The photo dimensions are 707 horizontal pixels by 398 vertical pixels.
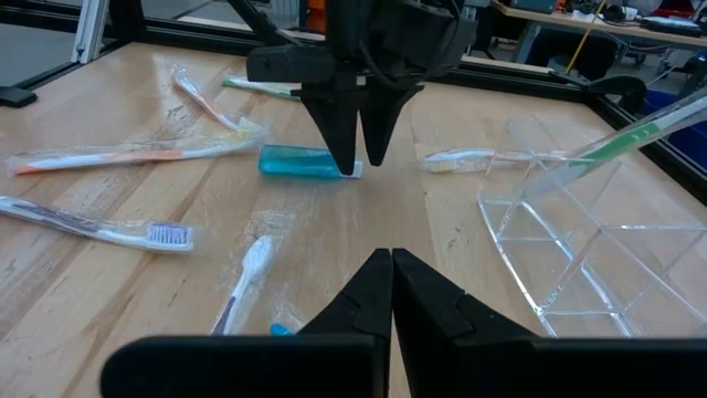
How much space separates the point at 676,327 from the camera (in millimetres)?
236

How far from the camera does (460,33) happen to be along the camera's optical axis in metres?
0.234

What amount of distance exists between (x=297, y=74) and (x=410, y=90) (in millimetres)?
105

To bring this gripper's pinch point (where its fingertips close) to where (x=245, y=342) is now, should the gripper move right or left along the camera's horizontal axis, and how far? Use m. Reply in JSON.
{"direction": "left", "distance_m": 0.021}

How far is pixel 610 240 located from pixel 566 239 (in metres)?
0.043

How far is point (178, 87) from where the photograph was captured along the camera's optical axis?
431 mm

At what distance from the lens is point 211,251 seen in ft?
0.784

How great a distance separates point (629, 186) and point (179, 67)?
56.0 centimetres

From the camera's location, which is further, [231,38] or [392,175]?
[231,38]

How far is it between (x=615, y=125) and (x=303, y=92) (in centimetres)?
47.5

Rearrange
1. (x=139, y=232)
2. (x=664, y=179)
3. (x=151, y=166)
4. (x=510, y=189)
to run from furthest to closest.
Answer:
(x=664, y=179)
(x=510, y=189)
(x=151, y=166)
(x=139, y=232)

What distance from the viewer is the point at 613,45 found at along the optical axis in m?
2.281

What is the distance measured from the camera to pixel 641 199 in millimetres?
362

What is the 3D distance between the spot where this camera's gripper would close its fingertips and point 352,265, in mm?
138

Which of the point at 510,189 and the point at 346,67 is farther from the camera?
the point at 510,189

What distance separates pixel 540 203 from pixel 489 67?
344 millimetres

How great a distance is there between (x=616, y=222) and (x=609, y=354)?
36.2 cm

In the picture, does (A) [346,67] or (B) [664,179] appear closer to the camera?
(A) [346,67]

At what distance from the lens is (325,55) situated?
236 millimetres

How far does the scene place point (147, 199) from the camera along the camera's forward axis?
10.66 inches

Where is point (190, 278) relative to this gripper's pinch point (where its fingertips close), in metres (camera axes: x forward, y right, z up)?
(0.111, -0.112, -0.029)

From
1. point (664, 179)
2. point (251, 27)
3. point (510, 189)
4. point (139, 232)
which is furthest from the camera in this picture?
point (251, 27)

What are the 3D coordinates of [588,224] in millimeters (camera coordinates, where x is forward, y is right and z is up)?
(316, 208, -21)

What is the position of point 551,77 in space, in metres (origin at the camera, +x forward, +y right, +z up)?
(0.594, 0.330, 0.206)

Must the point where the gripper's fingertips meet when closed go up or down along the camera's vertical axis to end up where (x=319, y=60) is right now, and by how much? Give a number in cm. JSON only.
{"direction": "up", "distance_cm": 11.1}

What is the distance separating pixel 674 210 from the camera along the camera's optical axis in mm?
352

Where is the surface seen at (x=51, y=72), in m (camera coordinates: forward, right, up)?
(0.414, -0.354, 0.151)
